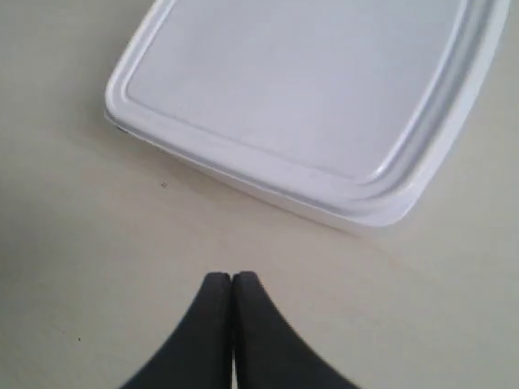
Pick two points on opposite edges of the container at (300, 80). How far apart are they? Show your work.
Physical span ~ 23.3 cm
Edge pixels: (106, 105), (473, 105)
Span in pixels = 473 - 106 = 367 px
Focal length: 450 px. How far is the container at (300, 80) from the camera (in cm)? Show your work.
Distance = focal length * physical span / span in pixels = 450 * 23.3 / 367 = 28.6 cm
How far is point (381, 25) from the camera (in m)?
0.277
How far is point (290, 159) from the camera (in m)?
0.263
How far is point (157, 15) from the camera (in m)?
0.357
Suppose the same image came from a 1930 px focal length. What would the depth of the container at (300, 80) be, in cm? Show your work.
Distance = focal length * physical span / span in pixels = 1930 * 23.3 / 367 = 122.5 cm
